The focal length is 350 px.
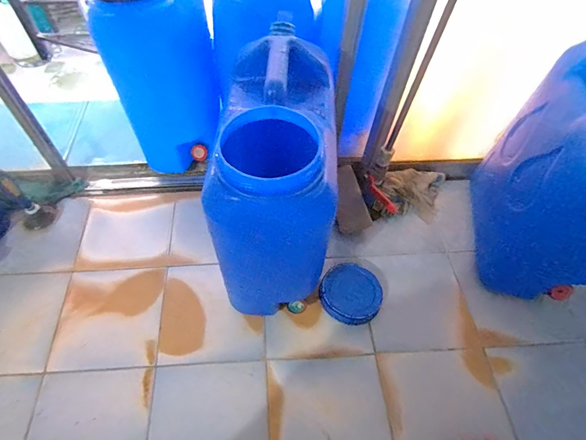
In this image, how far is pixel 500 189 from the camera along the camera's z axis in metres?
0.687

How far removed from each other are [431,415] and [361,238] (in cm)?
34.7

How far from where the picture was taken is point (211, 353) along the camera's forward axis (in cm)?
63.8

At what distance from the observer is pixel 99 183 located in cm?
84.6

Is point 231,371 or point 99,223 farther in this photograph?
point 99,223

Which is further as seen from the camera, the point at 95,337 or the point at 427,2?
the point at 95,337

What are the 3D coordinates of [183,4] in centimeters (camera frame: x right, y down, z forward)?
(-19.1, -37.3, 59.3)

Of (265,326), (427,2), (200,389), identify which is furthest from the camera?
(265,326)

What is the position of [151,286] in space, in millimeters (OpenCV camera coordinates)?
(-292, 136, 699)

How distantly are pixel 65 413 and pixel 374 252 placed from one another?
0.648m

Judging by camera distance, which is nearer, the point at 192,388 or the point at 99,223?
the point at 192,388

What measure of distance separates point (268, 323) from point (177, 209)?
344 millimetres

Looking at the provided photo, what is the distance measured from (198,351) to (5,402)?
1.090 feet

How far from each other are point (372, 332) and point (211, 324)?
11.97 inches

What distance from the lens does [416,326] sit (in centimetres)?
69.1

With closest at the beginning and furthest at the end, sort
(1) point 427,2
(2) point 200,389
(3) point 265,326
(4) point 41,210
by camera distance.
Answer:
(1) point 427,2 < (2) point 200,389 < (3) point 265,326 < (4) point 41,210

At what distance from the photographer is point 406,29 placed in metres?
0.584

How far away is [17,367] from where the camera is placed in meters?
0.598

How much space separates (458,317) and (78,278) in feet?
2.517

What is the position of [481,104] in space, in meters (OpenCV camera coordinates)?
(0.390, -0.240, 0.758)

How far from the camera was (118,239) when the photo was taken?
0.754 m

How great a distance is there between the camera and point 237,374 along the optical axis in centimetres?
61.5

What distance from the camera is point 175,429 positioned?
1.847 ft
